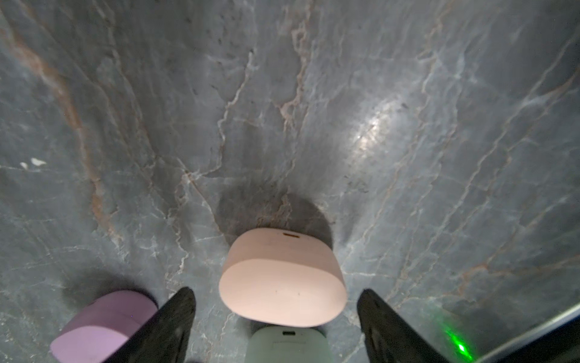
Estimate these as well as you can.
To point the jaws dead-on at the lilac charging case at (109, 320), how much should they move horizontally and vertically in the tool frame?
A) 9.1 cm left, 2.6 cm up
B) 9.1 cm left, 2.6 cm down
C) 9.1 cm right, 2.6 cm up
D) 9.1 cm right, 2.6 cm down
B) 9.1 cm left, 2.6 cm down
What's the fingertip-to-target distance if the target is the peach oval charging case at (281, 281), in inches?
0.5 in
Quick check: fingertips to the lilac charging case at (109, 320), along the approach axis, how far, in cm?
0.6 cm
